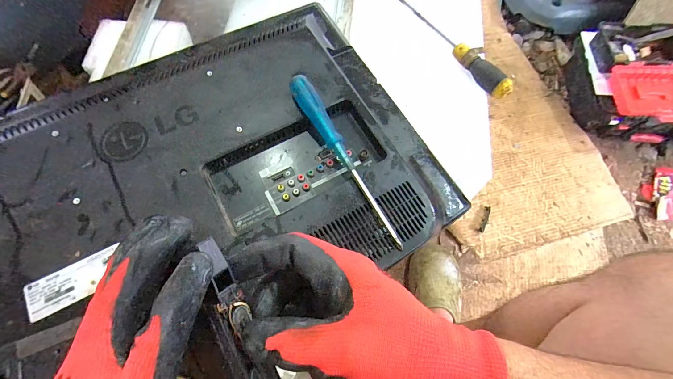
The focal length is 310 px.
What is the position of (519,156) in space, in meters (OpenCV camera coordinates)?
(0.475, -0.086, 0.811)

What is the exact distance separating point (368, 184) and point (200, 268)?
245 mm

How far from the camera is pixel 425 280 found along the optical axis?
0.640m

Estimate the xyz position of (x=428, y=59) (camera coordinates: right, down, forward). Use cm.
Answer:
(16.2, -22.9, 55.0)

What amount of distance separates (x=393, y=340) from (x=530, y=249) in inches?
27.27

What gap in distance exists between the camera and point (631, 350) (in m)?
0.240

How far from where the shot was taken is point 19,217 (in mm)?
348

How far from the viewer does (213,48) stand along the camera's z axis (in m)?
0.463

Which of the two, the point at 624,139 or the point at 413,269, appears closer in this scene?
the point at 413,269

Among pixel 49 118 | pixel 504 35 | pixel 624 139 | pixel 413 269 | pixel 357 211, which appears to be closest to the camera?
pixel 357 211

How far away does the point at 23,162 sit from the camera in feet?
1.211

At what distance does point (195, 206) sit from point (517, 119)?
0.869 meters

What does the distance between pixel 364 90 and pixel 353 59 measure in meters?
0.059

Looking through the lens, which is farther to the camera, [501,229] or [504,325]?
[501,229]

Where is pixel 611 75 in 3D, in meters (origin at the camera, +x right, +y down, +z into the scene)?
(0.650, -0.268, 0.737)

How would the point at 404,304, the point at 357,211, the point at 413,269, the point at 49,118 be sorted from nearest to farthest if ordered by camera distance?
the point at 404,304, the point at 357,211, the point at 49,118, the point at 413,269

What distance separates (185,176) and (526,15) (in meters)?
1.153

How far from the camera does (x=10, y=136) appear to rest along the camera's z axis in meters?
0.389

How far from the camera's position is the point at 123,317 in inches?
6.58

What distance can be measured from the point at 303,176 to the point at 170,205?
15.7 centimetres

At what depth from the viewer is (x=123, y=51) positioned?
0.538 m

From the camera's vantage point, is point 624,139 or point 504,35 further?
point 504,35

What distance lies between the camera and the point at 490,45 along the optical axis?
1014 millimetres
